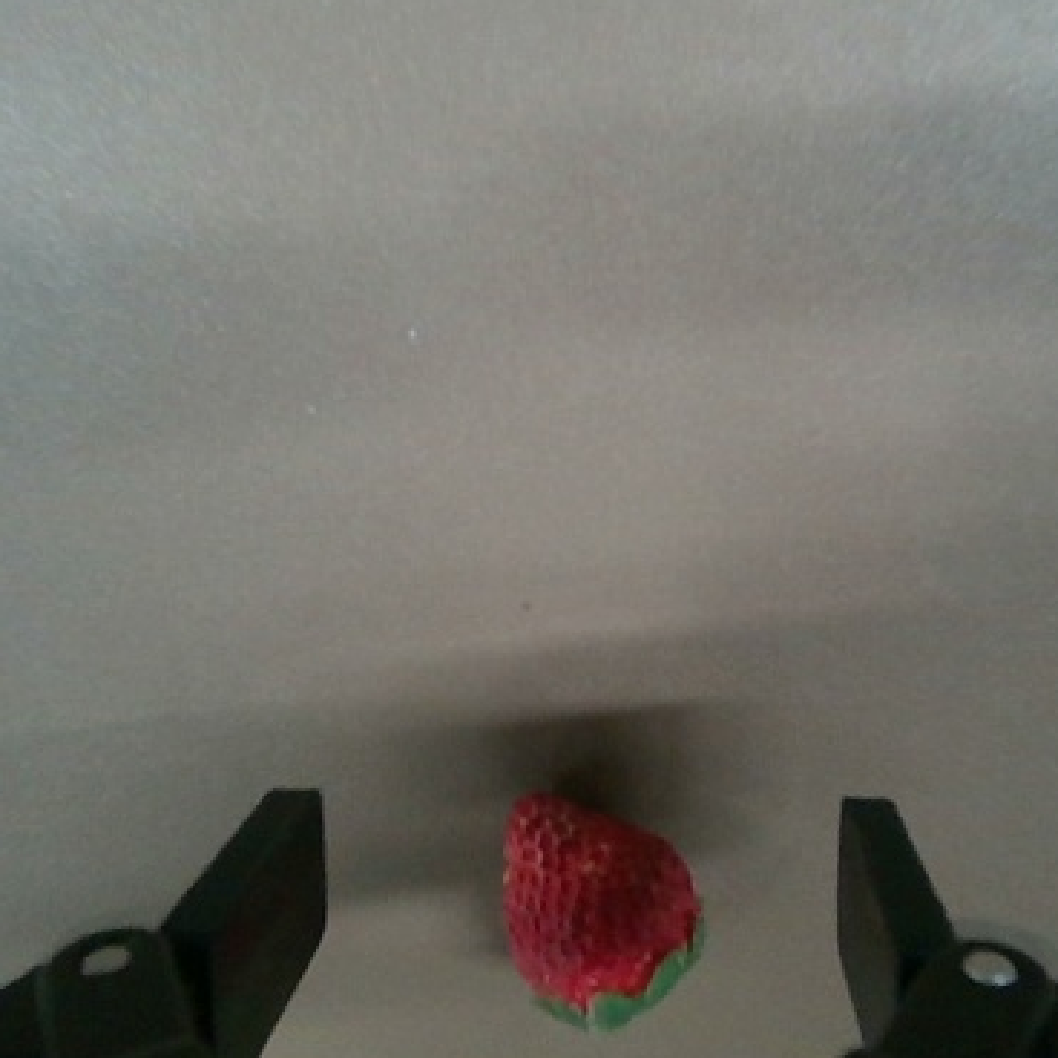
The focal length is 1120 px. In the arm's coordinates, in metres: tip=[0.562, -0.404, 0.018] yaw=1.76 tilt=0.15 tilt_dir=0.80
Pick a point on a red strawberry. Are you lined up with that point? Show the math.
Red strawberry: pixel (605, 927)
Going straight down, the gripper lands at: (578, 845)
Error right in the image ≈ 0.004 m
Error up in the image ≈ -0.010 m
Image right, in the arm's axes = (cos(yaw), sin(yaw)) = (cos(1.76), sin(1.76)) = (-0.188, 0.982)
Image up, in the arm's axes = (-sin(yaw), cos(yaw)) = (-0.982, -0.188)
Move = error right · image right + error up · image up = 0.004 · (-0.188, 0.982) + (-0.010) · (-0.982, -0.188) = (0.009, 0.006) m
New position = tip + move = (0.562, -0.404) + (0.009, 0.006) = (0.571, -0.398) m
Distance to move = √(0.009² + 0.006²) = 0.011 m
Lined up (within 0.02 m)? 0.011 < 0.02, so yes
